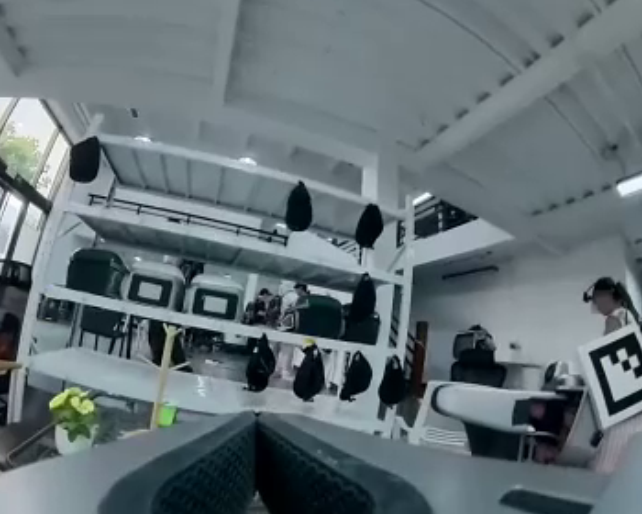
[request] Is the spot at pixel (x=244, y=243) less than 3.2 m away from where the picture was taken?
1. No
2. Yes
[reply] 2. Yes
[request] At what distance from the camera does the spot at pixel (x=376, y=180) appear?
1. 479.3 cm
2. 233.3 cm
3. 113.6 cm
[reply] 2. 233.3 cm
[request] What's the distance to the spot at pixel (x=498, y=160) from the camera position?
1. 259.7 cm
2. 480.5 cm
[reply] 1. 259.7 cm
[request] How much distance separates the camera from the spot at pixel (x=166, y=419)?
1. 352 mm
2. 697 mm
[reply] 2. 697 mm
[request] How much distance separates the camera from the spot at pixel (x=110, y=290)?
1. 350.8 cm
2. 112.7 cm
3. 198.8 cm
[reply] 2. 112.7 cm
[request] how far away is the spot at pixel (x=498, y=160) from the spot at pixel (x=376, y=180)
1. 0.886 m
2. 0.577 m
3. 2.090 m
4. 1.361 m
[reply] 4. 1.361 m
